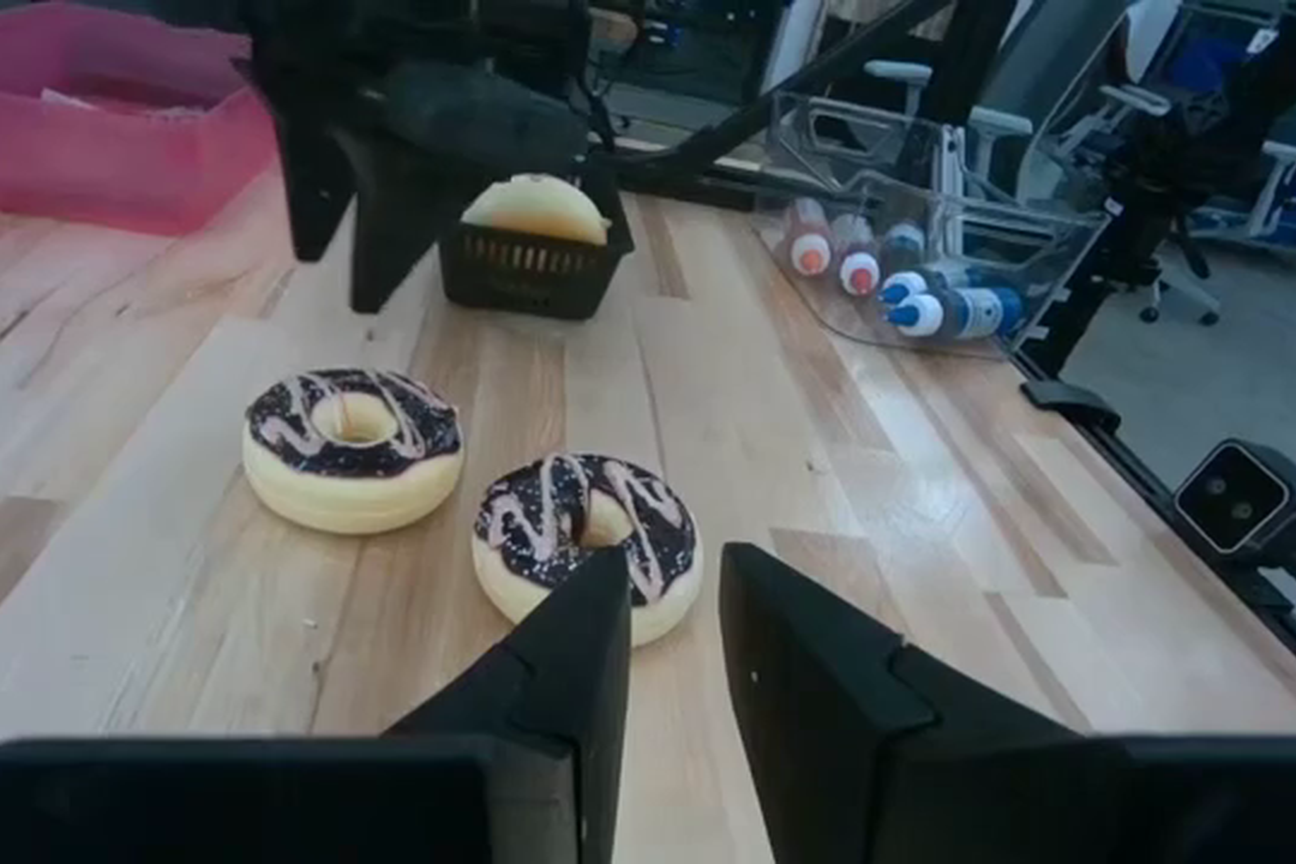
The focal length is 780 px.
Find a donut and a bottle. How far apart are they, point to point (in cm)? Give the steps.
Donut: pixel (572, 505), depth ~ 28.3 cm
Bottle: pixel (850, 229), depth ~ 53.5 cm
Gap in the image plane ~ 24.6 cm
Depth gap = 53.5 - 28.3 = 25.2 cm
Distance = sqrt(gap in the image plane**2 + depth gap**2) = sqrt(24.6**2 + 25.2**2) = 35.2 cm
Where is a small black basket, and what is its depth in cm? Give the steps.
Location: (514, 272)
Edges: (455, 302), (627, 223)
Size in pixels = sqrt((627 - 455)**2 + (302 - 223)**2) = 189 px
Physical size ~ 11.2 cm
Distance from the camera = focal length * physical size / size in pixels = 780 * 11.2 / 189 = 46.2 cm
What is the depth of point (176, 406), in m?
0.328
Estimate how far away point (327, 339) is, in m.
0.396
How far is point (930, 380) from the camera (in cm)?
49.8
